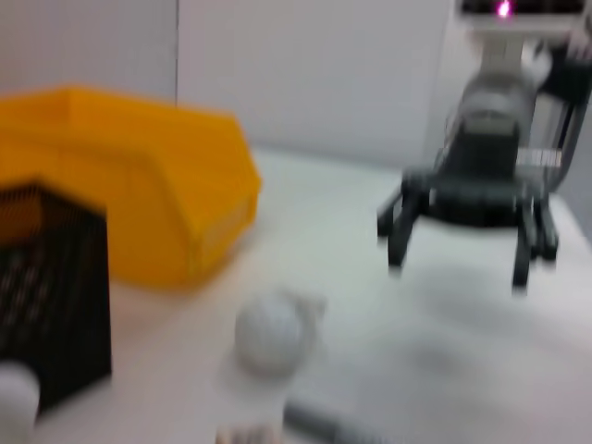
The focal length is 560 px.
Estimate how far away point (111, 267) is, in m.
0.471
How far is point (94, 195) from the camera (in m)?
0.444
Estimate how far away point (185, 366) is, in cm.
37.5
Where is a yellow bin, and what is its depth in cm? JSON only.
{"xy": [129, 195], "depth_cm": 43.1}
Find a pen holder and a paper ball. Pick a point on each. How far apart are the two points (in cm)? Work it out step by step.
Pen holder: pixel (50, 287), depth: about 30.4 cm
Paper ball: pixel (271, 332), depth: about 35.5 cm
Gap in the image plane: about 12.1 cm
Depth gap = 35.5 - 30.4 = 5.1 cm
Total distance = sqrt(gap in the image plane^2 + depth gap^2) = sqrt(12.1^2 + 5.1^2) = 13.1 cm
